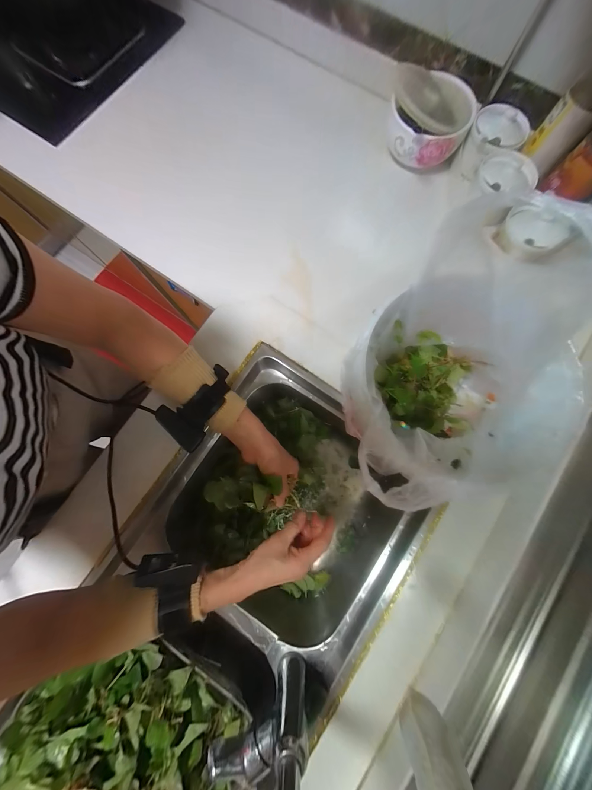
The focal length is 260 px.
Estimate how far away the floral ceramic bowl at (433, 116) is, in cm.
48.6
